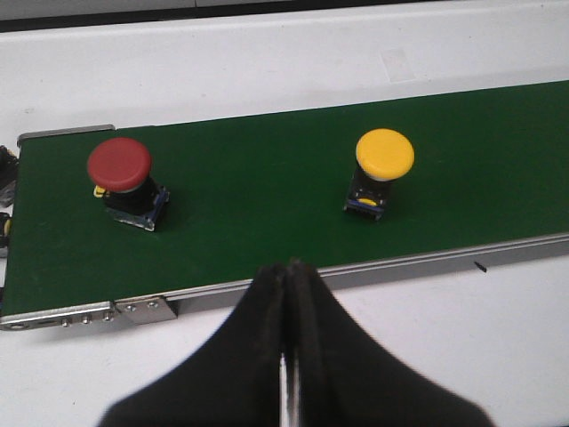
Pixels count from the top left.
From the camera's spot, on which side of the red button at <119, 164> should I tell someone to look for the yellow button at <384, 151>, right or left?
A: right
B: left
A
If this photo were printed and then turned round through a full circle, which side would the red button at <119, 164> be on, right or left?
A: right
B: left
B
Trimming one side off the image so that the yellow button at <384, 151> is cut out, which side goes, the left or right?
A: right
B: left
A
